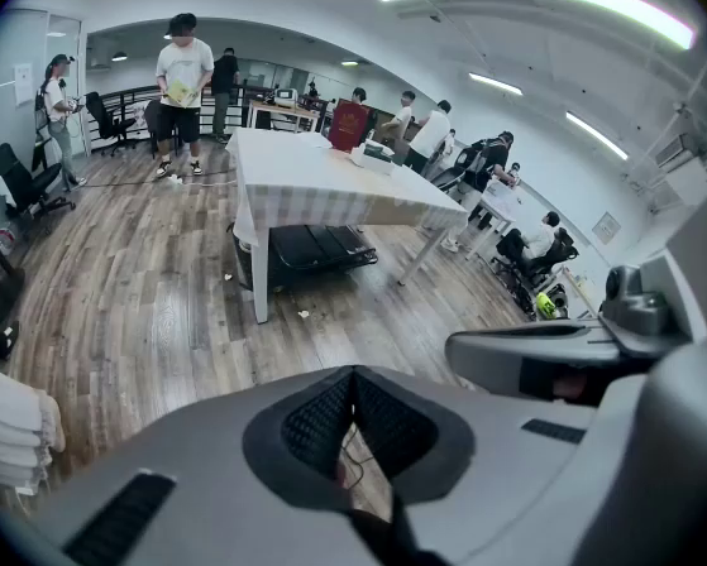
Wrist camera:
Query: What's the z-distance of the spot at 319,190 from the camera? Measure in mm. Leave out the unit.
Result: 506
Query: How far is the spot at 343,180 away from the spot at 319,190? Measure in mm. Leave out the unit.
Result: 151
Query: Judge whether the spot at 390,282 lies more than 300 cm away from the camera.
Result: no
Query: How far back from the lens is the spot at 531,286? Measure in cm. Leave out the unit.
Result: 239
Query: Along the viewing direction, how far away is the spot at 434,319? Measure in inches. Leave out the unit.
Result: 57
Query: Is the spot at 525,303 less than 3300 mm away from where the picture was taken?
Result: yes
